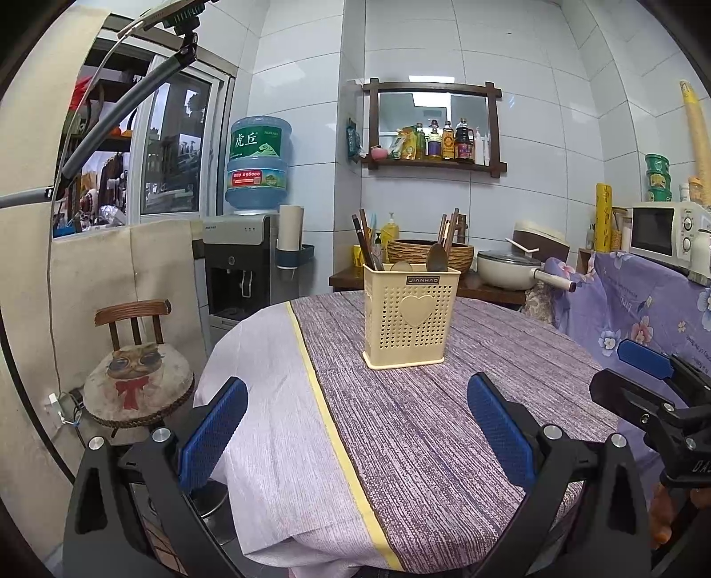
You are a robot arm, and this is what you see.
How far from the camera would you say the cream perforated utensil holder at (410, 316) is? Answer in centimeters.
39.7 cm
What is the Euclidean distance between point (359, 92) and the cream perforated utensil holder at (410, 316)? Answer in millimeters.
1407 mm
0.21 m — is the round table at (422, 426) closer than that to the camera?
No
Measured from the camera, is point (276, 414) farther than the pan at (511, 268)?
No
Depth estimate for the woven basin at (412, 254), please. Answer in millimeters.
1032 mm
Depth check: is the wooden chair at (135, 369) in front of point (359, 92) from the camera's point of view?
Yes
